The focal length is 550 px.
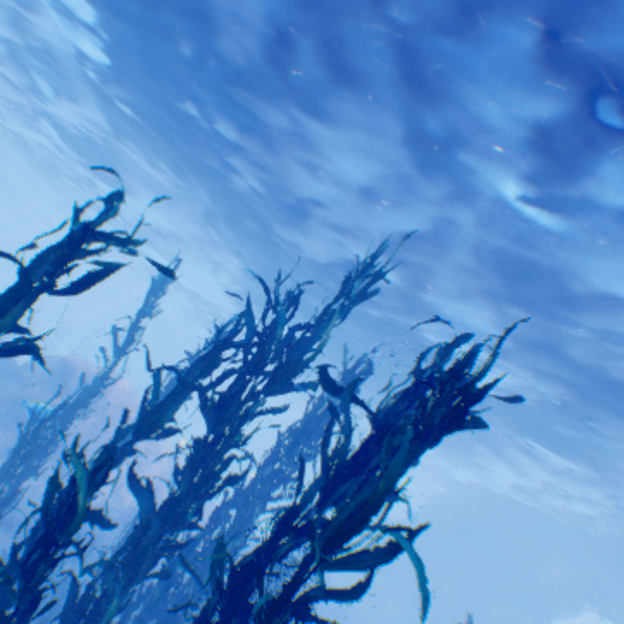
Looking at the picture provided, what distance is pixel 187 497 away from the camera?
246 inches

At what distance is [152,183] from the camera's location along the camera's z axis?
74.5 feet

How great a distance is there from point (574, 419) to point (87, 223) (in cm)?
1681

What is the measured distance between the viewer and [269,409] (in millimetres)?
6573

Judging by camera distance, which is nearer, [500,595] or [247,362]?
[247,362]

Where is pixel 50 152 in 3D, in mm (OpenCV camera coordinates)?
(-13949, -8374, 28553)

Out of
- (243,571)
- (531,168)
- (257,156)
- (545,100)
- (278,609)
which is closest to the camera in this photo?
(278,609)

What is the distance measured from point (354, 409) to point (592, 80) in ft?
107

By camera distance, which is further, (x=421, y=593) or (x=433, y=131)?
(x=433, y=131)

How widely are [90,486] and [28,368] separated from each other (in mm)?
17355

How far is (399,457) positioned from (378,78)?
26.1 ft

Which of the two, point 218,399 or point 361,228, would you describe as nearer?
point 218,399

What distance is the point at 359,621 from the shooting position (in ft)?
91.0

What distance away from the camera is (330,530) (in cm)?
400

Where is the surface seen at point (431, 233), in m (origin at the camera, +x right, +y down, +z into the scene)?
(2.73, -1.79, 13.36)

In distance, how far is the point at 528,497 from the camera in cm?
3004

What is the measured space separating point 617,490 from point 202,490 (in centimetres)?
1955

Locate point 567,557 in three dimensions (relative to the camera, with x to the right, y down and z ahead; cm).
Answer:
(1325, 1299, 2960)

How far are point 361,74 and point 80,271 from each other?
75822 millimetres

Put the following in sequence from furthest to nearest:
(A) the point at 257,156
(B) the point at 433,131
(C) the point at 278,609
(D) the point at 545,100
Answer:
(A) the point at 257,156 → (B) the point at 433,131 → (D) the point at 545,100 → (C) the point at 278,609

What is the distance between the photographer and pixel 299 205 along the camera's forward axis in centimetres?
1632

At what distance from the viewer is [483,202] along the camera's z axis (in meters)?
11.3

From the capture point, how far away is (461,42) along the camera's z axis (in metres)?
8.48
